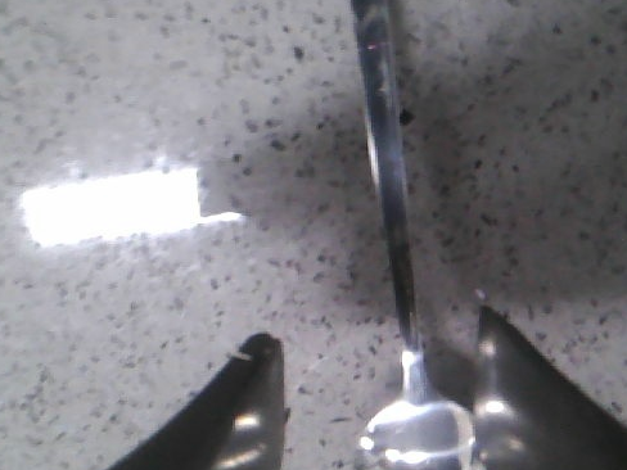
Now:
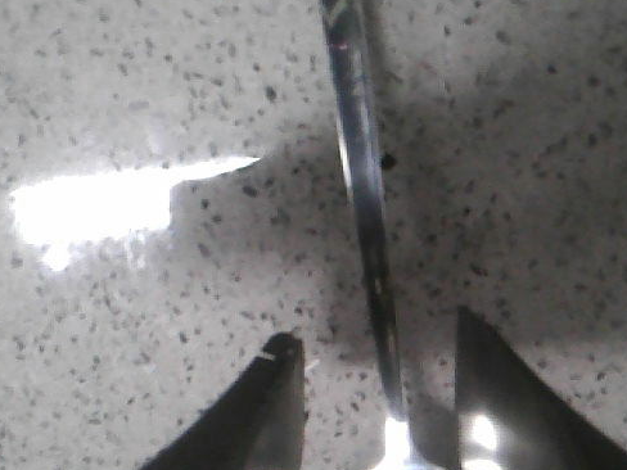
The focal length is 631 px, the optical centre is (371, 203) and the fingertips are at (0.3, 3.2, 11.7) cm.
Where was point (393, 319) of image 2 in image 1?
[410, 270]
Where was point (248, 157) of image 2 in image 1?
[277, 113]
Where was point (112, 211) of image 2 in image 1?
[149, 164]
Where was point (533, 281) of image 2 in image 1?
[539, 230]
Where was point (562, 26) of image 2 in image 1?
out of view
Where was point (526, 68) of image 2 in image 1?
[533, 28]
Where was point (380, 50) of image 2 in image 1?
[400, 12]
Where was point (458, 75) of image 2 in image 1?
[470, 35]
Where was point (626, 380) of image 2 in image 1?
out of view
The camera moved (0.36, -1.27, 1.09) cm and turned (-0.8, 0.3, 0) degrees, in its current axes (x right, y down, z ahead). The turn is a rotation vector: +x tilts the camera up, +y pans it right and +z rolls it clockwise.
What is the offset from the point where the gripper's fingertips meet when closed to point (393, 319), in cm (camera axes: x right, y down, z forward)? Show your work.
In image 1: (410, 270)
Lens distortion: small
Without the rotation = (410, 270) rotated by (0.8, -0.3, 0) degrees = (407, 261)
Shift in y = 261 - 319 = -58 px
Pixels from centre = 261 - 203 = 58 px
Depth = (focal length * move down - pixels from centre * move ahead) / shift = (631 * (-1.27) - 58 * 1.09) / (-58) = (-801.37 - 63.22) / (-58) = -864.59 / (-58) = 14.9 cm
Right of the camera = (x - centre x) * depth / focal length = (393 - 371) * 14.9 / 631 = 0.5 cm
Down from the camera = (y - centre y) * depth / focal length = (319 - 203) * 14.9 / 631 = 2.7 cm
Offset = (right, down, depth) - fingertips = (0.5, 2.7, 14.9) - (0.3, 3.2, 11.7) = (0.2, -0.5, 3.2) cm
Is that point where the fingertips would close? no
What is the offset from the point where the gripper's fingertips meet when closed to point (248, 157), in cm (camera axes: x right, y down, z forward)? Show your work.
In image 1: (277, 113)
Lens distortion: small
Without the rotation = (277, 113) rotated by (0.8, -0.3, 0) degrees = (273, 104)
Shift in y = 104 - 157 = -53 px
Pixels from centre = 104 - 203 = -99 px
Depth = (focal length * move down - pixels from centre * move ahead) / shift = (631 * (-1.27) - (-99) * 1.09) / (-53) = (-801.37 - (-107.91)) / (-53) = -693.46 / (-53) = 13.1 cm
Right of the camera = (x - centre x) * depth / focal length = (248 - 371) * 13.1 / 631 = -2.6 cm
Down from the camera = (y - centre y) * depth / focal length = (157 - 203) * 13.1 / 631 = -1.0 cm
Offset = (right, down, depth) - fingertips = (-2.6, -1.0, 13.1) - (0.3, 3.2, 11.7) = (-2.9, -4.2, 1.4) cm
Is that point where the fingertips would close? no
